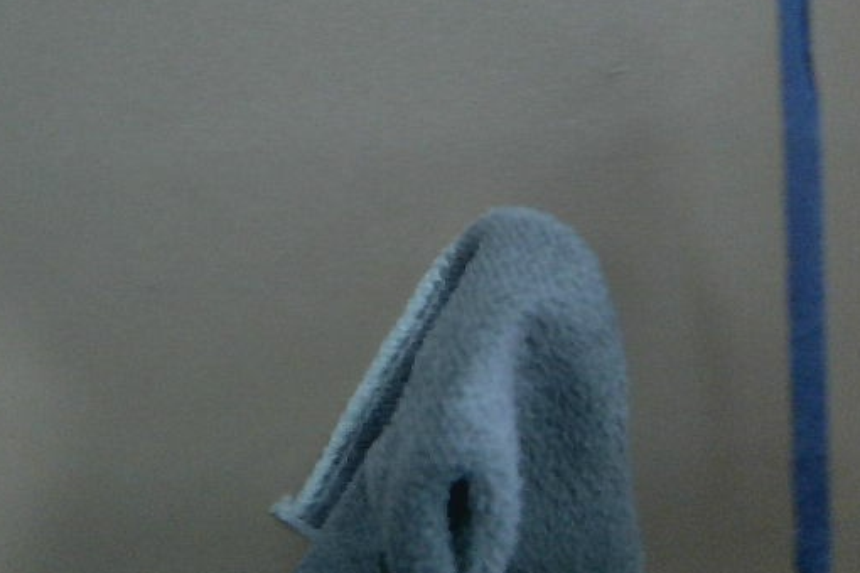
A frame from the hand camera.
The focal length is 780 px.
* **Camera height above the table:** 19.0cm
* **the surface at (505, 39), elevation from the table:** 0.0cm
